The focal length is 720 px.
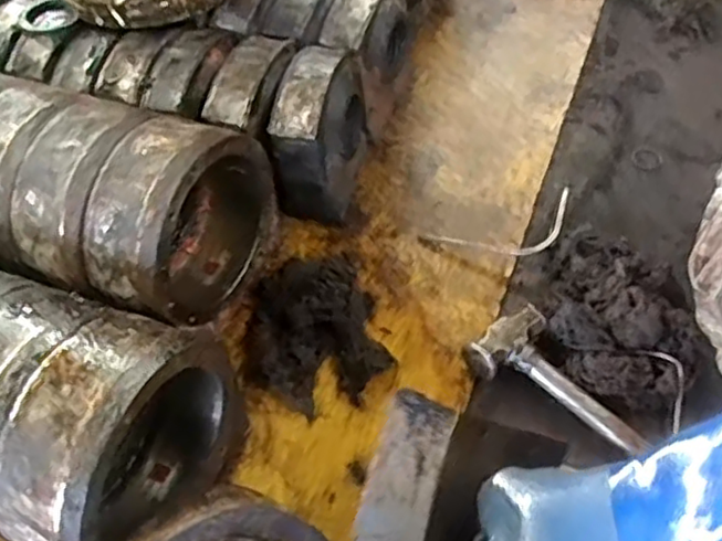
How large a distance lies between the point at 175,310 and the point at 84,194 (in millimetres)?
147

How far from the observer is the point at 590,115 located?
105.3cm

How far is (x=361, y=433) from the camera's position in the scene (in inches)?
31.39

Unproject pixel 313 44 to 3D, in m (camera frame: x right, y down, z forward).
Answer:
(-0.061, -0.290, 0.923)

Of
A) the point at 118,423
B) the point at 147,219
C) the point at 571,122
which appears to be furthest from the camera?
the point at 571,122

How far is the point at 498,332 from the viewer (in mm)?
803

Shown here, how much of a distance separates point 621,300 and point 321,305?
0.35m

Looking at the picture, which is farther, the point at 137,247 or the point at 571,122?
the point at 571,122

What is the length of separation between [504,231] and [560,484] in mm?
662

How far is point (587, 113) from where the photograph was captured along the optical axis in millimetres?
1055

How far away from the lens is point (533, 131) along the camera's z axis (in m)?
1.04

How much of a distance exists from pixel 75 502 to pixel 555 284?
575 millimetres

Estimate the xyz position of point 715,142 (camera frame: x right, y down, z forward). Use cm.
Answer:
(50.1, -18.0, 101.7)

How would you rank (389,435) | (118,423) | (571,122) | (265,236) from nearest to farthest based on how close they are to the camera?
(389,435), (118,423), (265,236), (571,122)

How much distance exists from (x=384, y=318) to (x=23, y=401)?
0.42m

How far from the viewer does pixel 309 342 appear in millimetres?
837

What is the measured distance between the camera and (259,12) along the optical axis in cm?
95.3

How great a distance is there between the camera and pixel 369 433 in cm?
79.8

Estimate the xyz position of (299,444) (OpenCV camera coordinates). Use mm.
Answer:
(-69, 194, 802)

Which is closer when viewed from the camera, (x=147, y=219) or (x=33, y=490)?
(x=33, y=490)

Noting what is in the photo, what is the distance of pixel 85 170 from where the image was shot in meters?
0.72

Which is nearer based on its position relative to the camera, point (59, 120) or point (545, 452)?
point (545, 452)

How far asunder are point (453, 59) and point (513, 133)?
18.6 cm
